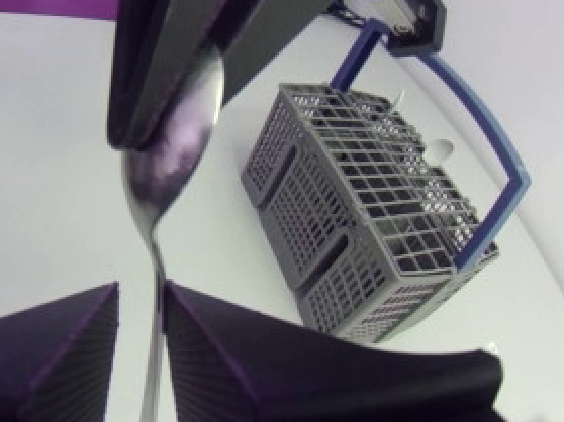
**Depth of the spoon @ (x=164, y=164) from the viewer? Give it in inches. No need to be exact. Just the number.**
3

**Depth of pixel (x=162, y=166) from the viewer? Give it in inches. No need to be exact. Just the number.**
3

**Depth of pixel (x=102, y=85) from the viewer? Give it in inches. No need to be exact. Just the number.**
20

